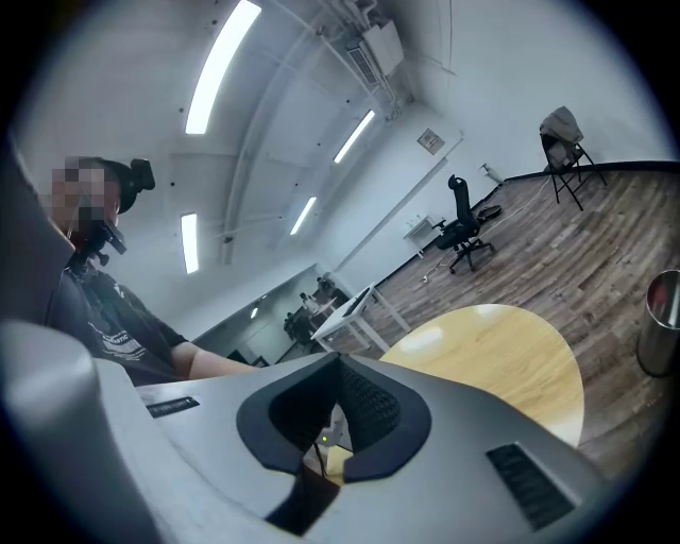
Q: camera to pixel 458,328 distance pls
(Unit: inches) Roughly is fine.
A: 17 in
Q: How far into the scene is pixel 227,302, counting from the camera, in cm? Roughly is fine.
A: 388 cm
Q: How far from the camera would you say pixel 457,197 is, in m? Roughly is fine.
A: 2.00 m
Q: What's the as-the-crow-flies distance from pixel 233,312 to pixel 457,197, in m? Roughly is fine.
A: 5.56 m
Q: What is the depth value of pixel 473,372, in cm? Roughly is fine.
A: 27 cm
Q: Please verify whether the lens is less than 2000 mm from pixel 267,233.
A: Nope
